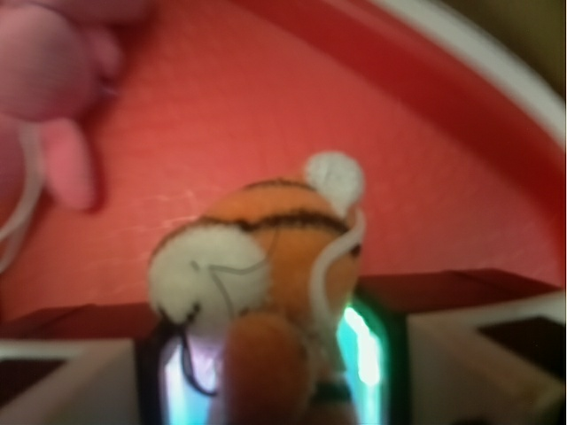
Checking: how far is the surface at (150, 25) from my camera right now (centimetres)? 10.2 centimeters
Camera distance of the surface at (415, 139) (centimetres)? 10.2 centimeters
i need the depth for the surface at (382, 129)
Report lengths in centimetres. 10.3 centimeters
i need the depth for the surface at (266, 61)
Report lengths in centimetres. 10.4 centimeters
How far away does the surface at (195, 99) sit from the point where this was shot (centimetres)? 10.3 centimeters
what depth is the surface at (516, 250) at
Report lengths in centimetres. 9.9 centimeters
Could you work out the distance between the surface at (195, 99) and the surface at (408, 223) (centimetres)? 8.7 centimeters
